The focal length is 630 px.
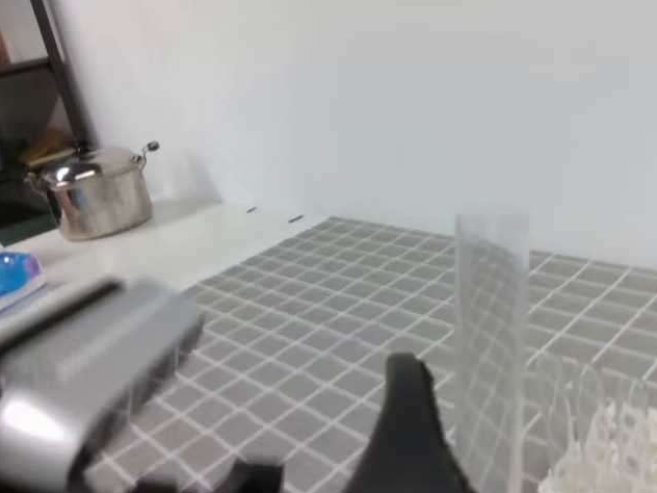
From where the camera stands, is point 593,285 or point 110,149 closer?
point 593,285

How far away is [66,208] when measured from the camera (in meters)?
1.25

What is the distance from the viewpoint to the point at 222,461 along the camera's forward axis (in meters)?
0.54

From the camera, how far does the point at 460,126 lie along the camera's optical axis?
856 mm

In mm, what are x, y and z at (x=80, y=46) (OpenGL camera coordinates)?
(-617, 497, -1590)

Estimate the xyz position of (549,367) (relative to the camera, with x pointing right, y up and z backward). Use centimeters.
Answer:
(20.4, -11.2, -58.9)

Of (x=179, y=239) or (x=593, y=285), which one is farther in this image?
(x=179, y=239)

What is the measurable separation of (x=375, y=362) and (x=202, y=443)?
190mm

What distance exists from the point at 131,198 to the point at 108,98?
1.408 feet

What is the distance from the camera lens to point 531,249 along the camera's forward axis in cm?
84.3

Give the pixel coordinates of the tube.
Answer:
(493, 342)

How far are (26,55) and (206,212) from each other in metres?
0.88

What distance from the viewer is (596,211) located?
76.1 centimetres

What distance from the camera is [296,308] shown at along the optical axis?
796 millimetres

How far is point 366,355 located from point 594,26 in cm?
42.3

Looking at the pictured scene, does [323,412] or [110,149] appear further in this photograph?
[110,149]

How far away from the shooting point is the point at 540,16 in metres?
0.72

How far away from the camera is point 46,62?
1.68 m
